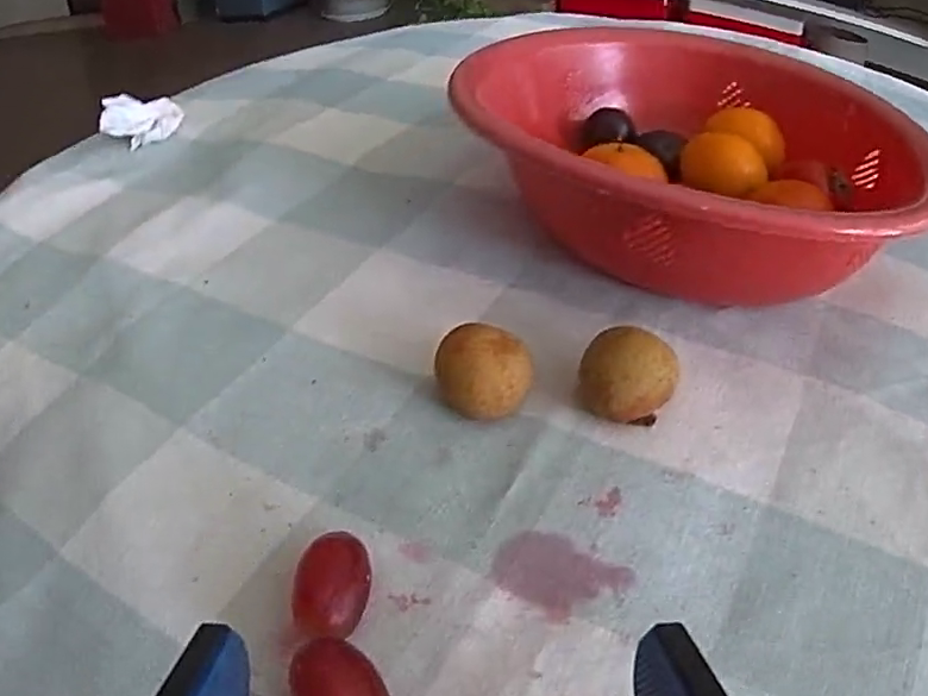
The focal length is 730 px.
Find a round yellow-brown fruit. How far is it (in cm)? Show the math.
Position in the image: (484, 371)
Edge pixels: (434, 371), (532, 371)
Span in pixels = 532 - 434 = 98 px
True span: about 2.7 cm
Distance = focal length * true span / span in pixels = 730 * 2.7 / 98 = 20.1 cm
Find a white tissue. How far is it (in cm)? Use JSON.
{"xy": [127, 119], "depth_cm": 35.1}
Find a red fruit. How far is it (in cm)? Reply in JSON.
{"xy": [339, 694], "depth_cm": 14.1}
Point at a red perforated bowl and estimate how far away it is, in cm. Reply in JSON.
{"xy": [525, 92], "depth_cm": 28.2}
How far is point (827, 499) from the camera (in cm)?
18.3
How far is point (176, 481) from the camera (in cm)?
20.0
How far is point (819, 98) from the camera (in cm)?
27.3
